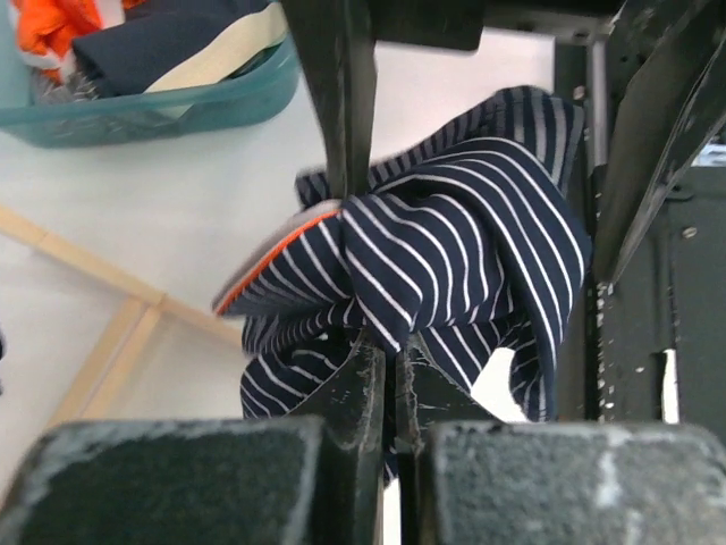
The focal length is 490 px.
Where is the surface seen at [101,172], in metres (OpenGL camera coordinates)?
(-0.262, 0.101, -0.509)

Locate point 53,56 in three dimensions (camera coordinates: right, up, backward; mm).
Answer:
(-304, 214, -502)

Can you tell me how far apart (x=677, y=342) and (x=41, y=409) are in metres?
0.533

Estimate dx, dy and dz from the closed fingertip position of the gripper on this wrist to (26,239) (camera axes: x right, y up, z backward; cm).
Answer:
(-20.1, 3.7, -14.3)

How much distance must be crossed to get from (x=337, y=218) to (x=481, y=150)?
4.8 centimetres

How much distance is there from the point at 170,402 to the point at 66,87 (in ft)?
1.082

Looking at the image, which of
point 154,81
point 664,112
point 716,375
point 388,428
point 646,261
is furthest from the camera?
point 154,81

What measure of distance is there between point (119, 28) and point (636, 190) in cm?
50.6

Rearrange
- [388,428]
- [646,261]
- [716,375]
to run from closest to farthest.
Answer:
[388,428]
[716,375]
[646,261]

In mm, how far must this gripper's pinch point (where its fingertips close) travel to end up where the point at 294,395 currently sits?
36

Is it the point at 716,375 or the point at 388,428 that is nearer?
the point at 388,428

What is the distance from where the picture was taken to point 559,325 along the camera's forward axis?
0.137 meters

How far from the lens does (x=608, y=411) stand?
1.192 ft

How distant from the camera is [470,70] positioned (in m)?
0.490

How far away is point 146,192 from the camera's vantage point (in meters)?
0.493

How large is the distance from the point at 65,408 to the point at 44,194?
229mm

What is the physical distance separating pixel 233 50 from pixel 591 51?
356 millimetres

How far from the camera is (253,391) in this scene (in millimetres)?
161

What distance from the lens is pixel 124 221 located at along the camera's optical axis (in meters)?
0.485

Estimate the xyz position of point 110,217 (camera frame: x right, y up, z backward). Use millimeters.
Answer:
(-243, 53, -488)

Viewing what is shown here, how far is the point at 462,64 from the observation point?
49.4 cm

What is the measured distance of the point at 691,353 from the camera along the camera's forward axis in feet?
1.203

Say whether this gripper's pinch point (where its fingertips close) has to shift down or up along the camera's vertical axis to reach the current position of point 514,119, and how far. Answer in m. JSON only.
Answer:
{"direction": "up", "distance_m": 0.067}

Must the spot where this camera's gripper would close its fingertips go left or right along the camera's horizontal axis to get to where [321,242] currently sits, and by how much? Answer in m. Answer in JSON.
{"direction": "left", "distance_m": 0.021}

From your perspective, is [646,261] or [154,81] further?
[154,81]

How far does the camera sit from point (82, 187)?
1.658ft

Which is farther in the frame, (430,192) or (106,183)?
(106,183)
